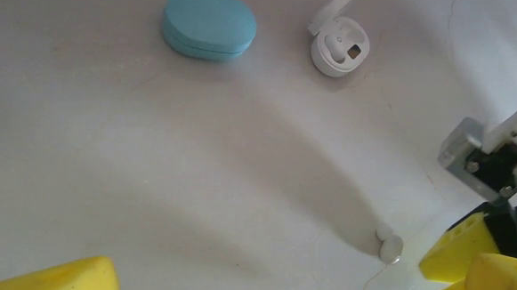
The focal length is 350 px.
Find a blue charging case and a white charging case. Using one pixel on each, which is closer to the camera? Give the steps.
Blue charging case: pixel (208, 25), depth ≈ 21.6 cm
White charging case: pixel (351, 36), depth ≈ 28.7 cm
Depths: 21.6 < 28.7
Closer: blue charging case
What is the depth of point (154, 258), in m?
0.19
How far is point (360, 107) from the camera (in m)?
0.29
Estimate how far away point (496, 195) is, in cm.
17.7
